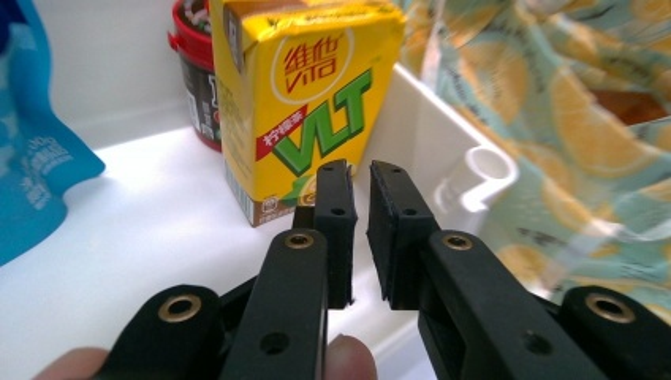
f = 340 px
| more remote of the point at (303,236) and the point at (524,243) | the point at (524,243) |
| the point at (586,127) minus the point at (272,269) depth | 77 millimetres |
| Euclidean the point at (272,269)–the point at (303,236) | 12 millimetres |
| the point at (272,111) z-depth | 132 millimetres |
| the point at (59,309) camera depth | 143 millimetres |
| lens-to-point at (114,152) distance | 197 millimetres |
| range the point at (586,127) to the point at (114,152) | 238 millimetres |
